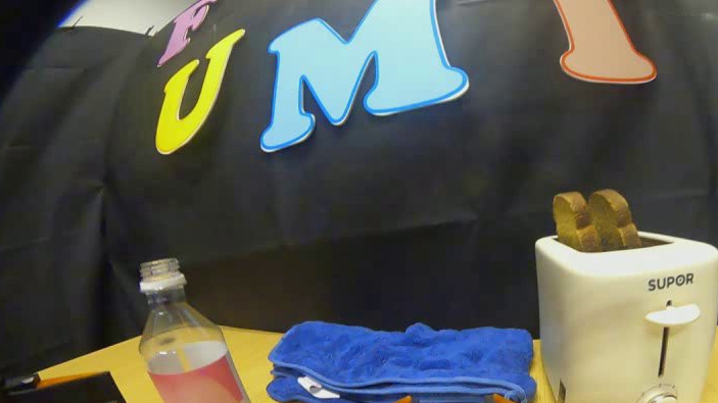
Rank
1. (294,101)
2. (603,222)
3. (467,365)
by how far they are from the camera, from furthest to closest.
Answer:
(294,101)
(467,365)
(603,222)

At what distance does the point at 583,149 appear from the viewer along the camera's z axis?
343 millimetres

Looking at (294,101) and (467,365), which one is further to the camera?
(294,101)

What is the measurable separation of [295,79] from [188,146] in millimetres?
305

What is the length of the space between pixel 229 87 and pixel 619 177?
715mm

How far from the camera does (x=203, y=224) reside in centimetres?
61.8

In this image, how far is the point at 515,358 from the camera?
10.74 inches

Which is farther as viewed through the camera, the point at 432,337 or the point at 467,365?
the point at 432,337

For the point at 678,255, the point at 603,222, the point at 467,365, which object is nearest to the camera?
the point at 678,255

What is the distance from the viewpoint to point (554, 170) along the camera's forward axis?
35.8 cm

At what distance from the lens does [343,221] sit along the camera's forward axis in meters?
0.475

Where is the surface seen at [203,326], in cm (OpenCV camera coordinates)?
(-9.8, 7.6, 16.8)

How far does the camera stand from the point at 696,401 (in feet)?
0.309

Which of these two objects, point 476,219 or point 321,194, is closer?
point 476,219

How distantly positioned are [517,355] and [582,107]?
36.8 centimetres

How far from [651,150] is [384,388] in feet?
1.535

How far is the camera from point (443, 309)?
40.8 cm

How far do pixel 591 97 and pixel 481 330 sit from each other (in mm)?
396

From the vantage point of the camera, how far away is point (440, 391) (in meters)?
0.237

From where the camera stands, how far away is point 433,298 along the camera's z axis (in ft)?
1.361

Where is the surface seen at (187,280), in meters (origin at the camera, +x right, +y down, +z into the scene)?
(-0.403, 0.172, 0.656)

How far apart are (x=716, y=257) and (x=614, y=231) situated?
0.345 feet

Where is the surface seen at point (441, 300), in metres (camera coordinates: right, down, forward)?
(0.109, 0.151, 0.410)
